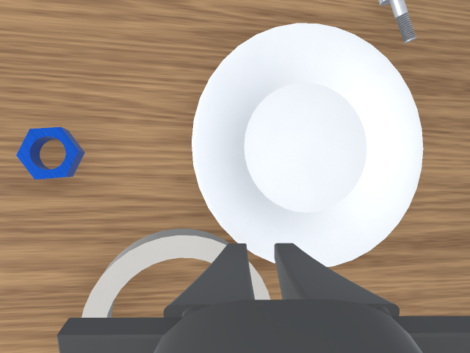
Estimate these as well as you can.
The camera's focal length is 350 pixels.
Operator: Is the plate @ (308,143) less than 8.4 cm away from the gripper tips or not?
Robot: No.
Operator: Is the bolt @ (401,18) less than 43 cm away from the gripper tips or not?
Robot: Yes.
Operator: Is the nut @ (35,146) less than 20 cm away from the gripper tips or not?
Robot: Yes.
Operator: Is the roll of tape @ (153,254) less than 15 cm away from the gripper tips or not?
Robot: Yes.
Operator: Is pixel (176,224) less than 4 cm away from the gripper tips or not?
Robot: No.
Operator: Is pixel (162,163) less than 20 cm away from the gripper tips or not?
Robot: Yes.
